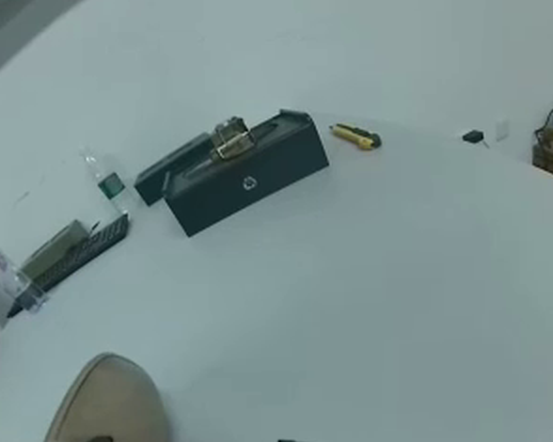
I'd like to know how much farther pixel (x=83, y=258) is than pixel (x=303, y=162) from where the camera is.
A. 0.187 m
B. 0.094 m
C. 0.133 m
C
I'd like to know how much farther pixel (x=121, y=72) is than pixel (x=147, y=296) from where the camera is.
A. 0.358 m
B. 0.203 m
A
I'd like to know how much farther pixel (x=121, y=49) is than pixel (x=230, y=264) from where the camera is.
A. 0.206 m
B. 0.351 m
B
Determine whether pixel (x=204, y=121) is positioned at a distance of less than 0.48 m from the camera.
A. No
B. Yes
A
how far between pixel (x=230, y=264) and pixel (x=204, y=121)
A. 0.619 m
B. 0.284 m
A
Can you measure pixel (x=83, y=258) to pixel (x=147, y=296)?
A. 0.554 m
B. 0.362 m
B
